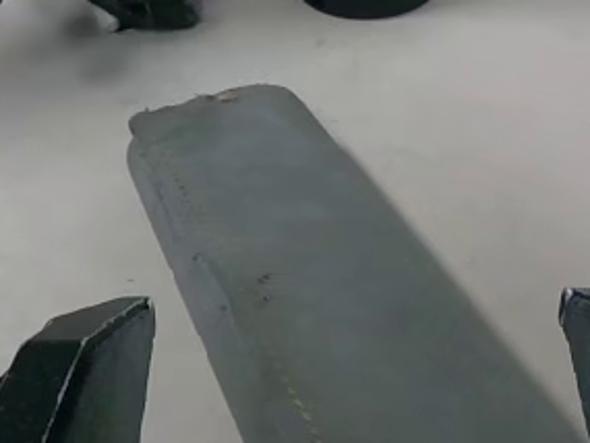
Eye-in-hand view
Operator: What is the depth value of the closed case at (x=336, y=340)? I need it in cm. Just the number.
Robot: 16.6
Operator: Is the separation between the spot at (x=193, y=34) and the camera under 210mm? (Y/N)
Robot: N
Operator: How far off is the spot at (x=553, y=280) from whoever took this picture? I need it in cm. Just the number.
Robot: 21.2
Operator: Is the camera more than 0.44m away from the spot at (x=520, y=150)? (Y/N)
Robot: N
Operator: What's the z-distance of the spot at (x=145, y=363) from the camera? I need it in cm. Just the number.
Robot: 10.8
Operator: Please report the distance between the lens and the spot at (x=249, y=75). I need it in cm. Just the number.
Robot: 29.3
